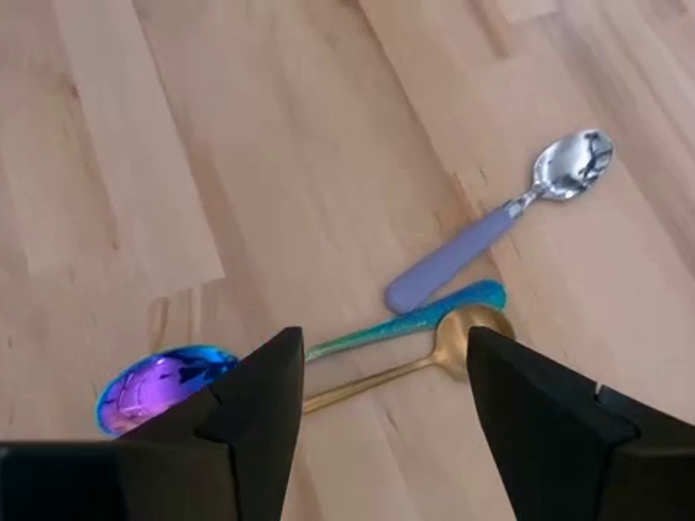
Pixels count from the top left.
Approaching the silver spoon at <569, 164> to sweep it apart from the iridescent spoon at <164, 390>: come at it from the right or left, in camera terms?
Left.
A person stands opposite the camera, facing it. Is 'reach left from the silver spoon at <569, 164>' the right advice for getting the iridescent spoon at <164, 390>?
No.
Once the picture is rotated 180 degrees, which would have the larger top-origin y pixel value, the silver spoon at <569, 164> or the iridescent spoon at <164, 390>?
The silver spoon.
